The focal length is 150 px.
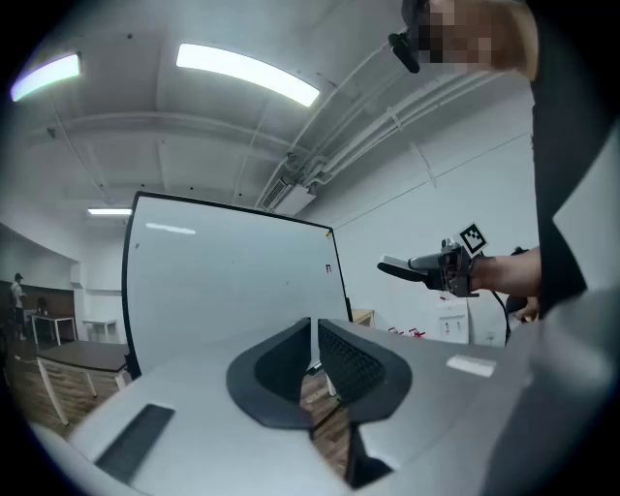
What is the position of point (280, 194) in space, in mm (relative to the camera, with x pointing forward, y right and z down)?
(2665, -590, -1008)

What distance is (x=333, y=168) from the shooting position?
2.058 m

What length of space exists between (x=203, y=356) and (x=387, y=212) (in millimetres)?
2208

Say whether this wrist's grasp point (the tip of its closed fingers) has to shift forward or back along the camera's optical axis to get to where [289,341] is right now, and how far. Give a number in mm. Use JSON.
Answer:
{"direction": "back", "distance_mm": 32}

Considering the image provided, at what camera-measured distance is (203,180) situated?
2.614m

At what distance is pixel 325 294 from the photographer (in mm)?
947

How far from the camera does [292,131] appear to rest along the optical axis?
203.0 centimetres

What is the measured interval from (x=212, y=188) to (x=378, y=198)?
3.483m

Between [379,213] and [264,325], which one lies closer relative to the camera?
[264,325]

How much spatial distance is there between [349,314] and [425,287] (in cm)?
102.8

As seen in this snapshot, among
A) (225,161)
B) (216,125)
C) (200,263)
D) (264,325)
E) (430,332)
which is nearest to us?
(200,263)

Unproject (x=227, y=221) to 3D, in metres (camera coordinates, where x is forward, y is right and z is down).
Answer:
(0.622, -0.392, -0.120)

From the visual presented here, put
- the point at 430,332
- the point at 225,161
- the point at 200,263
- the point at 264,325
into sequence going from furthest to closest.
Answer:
1. the point at 225,161
2. the point at 430,332
3. the point at 264,325
4. the point at 200,263

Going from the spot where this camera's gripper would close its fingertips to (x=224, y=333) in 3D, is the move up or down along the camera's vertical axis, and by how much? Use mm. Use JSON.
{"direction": "down", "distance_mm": 288}

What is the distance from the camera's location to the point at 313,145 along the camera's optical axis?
2.374m

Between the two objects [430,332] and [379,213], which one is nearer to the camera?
[430,332]

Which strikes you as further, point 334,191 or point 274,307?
point 334,191

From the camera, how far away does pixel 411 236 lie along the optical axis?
5.093 ft

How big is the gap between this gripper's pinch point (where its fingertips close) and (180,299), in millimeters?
581

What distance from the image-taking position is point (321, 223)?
2.979 metres

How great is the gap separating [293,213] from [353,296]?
229.1 centimetres

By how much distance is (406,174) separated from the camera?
1582 mm

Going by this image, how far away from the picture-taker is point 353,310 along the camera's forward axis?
2.092 m

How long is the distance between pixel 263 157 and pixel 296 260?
2.267 metres

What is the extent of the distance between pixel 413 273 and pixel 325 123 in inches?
103.94

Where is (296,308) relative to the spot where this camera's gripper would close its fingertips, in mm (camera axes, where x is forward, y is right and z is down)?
(645, -87, 281)

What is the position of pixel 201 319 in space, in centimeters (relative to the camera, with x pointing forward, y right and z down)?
(43.6, -41.1, 26.9)
